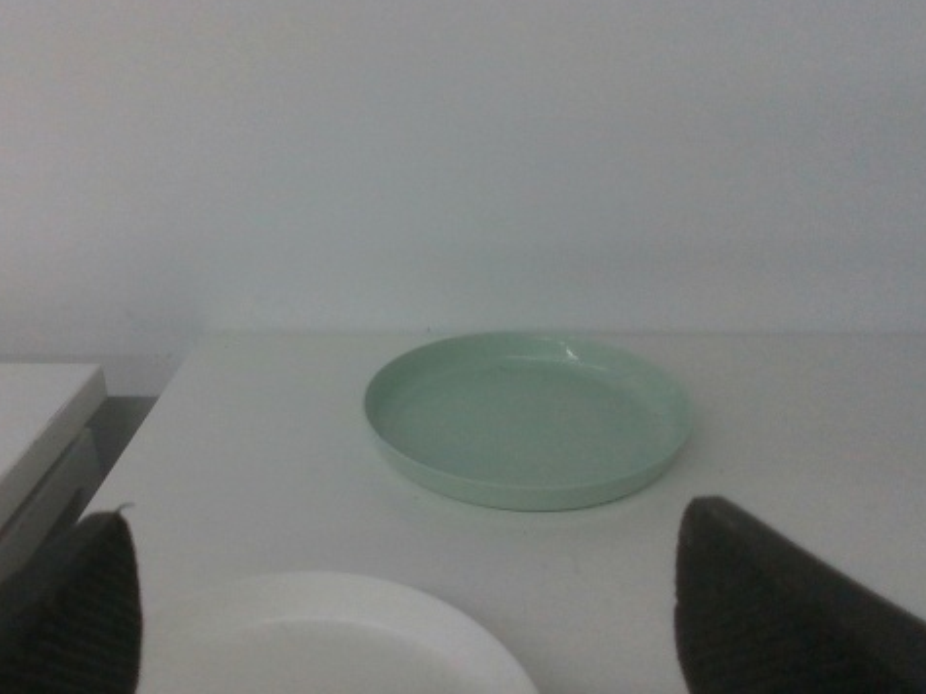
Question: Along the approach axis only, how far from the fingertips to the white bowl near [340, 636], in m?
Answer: About 0.208 m.

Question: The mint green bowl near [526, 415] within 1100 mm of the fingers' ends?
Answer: Yes

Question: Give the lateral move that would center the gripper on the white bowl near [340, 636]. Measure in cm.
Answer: It comes to 2.0 cm to the left.

